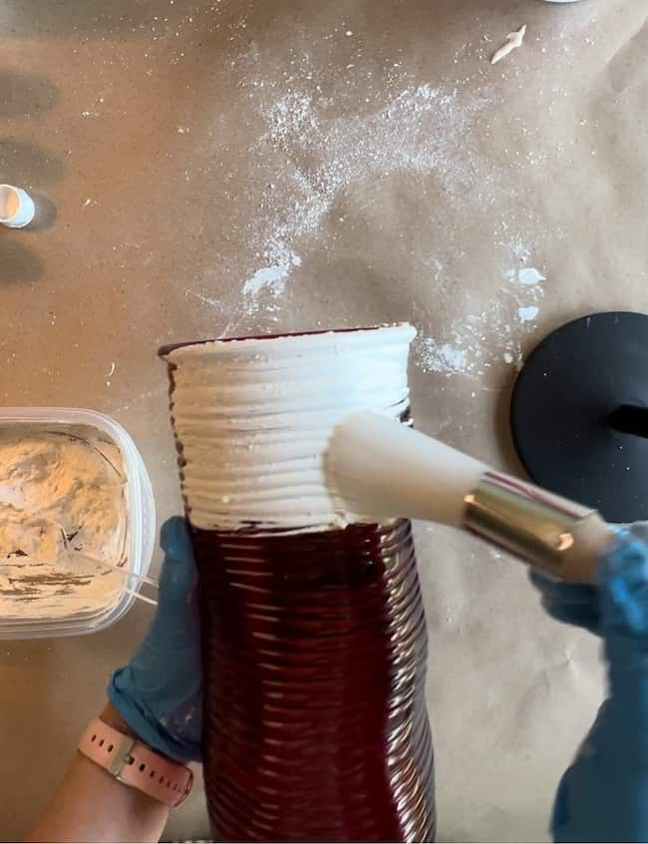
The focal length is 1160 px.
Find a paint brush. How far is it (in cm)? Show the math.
Location: (458, 496)
Edge pixels: (328, 446), (603, 550)
Span in the image = √((603 − 328)² + (550 − 446)²) = 294 px
Physical span ≈ 11.8 cm
Depth = focal length × physical span ÷ span in the image = 1160 × 11.8 ÷ 294 = 46.6 cm
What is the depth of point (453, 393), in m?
0.71
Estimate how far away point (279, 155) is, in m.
0.71
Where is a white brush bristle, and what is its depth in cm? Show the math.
Location: (397, 472)
Edge pixels: (327, 452), (469, 492)
Span in the image = √((469 − 327)² + (492 − 452)²) = 148 px
Physical span ≈ 6.1 cm
Depth = focal length × physical span ÷ span in the image = 1160 × 6.1 ÷ 148 = 47.8 cm
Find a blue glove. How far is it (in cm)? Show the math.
Location: (167, 660)
Edge pixels: (160, 750), (177, 517)
Span in the image = √((177 − 160)² + (750 − 517)²) = 234 px
Physical span ≈ 12.3 cm
Depth = focal length × physical span ÷ span in the image = 1160 × 12.3 ÷ 234 = 61.0 cm
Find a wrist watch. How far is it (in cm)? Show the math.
Location: (137, 764)
Edge pixels: (84, 733), (188, 795)
Span in the image = √((188 − 84)² + (795 − 733)²) = 121 px
Physical span ≈ 6.4 cm
Depth = focal length × physical span ÷ span in the image = 1160 × 6.4 ÷ 121 = 61.4 cm
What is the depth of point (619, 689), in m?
0.46
